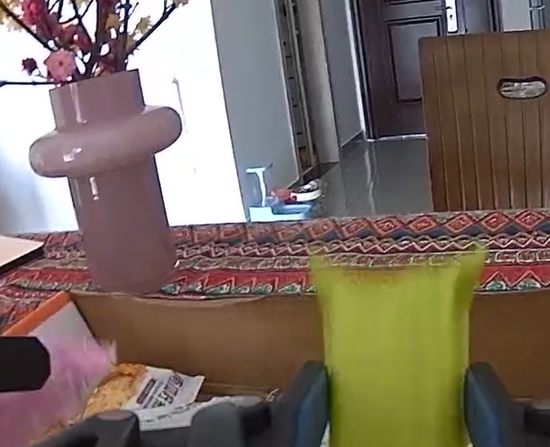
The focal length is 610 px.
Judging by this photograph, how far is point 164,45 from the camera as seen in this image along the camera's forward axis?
2900 mm

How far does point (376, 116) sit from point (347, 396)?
15.803 feet

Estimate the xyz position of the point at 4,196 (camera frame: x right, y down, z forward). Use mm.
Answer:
(-1762, -172, 3649)

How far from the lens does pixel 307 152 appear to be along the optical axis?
3.768 metres

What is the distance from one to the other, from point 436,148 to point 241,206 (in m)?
1.974

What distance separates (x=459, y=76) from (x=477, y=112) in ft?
0.265

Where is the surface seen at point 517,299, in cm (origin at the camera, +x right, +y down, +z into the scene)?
(11.6, 3.7, 27.5)

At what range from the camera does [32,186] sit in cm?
352.7

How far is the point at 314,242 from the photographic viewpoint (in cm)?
61.0

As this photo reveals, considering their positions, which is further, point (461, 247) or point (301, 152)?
point (301, 152)

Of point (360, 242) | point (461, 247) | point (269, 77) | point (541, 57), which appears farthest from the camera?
point (269, 77)

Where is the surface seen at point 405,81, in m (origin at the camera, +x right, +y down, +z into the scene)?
(1.006, -1.134, 4.645)

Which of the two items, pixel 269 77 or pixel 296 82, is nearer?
pixel 269 77

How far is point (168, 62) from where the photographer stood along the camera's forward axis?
9.580 feet

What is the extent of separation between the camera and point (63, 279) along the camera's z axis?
0.643m

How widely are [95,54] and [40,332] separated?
26.6 cm

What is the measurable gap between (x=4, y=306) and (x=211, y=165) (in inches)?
96.51

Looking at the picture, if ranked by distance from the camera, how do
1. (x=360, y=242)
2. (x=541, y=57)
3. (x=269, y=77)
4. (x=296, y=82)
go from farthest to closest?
1. (x=296, y=82)
2. (x=269, y=77)
3. (x=541, y=57)
4. (x=360, y=242)

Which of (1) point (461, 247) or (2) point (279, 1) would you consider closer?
(1) point (461, 247)

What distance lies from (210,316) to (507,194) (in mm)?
902

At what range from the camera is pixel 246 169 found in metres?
3.097

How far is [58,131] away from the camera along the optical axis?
0.535 metres

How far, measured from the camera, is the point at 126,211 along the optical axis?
54.5 cm
